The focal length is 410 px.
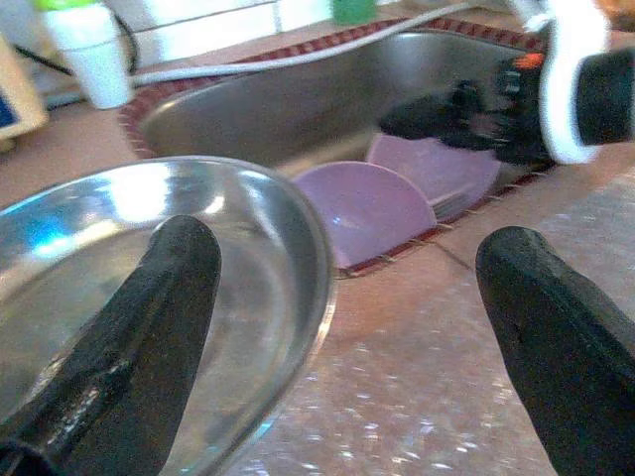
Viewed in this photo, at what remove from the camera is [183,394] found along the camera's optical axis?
0.08 metres

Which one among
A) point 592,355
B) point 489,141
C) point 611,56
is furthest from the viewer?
point 489,141

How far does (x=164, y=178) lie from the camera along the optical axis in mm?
213

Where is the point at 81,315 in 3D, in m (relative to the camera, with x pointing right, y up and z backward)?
(-0.111, -0.035, -0.185)

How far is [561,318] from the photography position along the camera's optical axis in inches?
2.74

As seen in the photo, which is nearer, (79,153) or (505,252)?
(505,252)

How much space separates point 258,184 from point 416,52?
417mm

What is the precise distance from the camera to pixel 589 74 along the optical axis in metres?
0.19

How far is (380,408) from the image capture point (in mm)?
142

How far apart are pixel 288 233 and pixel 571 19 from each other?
17.8 centimetres

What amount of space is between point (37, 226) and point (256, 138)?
30.3 cm

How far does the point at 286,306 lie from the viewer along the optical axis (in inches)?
7.06

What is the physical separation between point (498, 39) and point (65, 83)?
1.565 feet

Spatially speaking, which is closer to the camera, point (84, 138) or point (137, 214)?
point (137, 214)

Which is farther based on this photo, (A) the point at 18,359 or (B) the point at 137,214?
(B) the point at 137,214

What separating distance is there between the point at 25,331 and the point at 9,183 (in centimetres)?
15.9

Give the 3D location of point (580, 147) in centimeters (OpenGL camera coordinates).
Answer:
(13.6, 4.8, -20.6)

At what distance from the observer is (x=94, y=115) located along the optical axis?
35.8cm

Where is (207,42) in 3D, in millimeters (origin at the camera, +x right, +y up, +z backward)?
(-136, 240, -480)

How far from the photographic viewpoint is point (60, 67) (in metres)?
0.40

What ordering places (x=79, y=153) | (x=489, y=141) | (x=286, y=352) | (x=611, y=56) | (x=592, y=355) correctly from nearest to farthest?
(x=592, y=355), (x=286, y=352), (x=611, y=56), (x=489, y=141), (x=79, y=153)

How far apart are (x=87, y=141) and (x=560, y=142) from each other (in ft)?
1.10

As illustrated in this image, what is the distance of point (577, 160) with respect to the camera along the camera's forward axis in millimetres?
213
